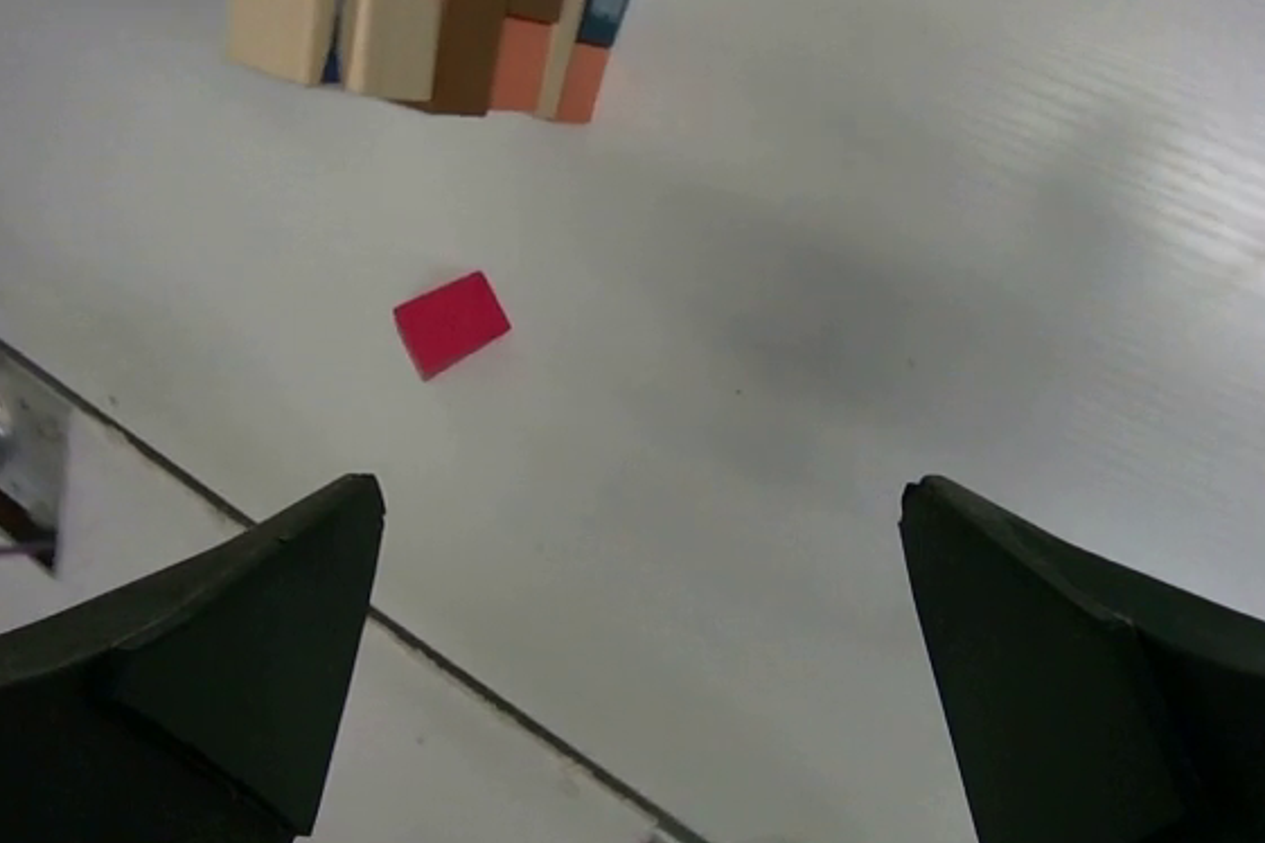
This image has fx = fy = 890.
**Quick check: is the red block at (456,318) less than 7 centimeters wide?
A) Yes B) No**
A) Yes

**Measured from the camera, is the red block at (456,318) farther or closer than the pale wood block at (397,16)?
A) farther B) closer**
A) farther

**which way should the pale wood block at (397,16) move sideways to be horizontally centered in the image? select one please.
A) left B) right**
B) right

**which way does the pale wood block at (397,16) move in the image to get to the red block at (456,318), up or down?
A) down B) up**
A) down

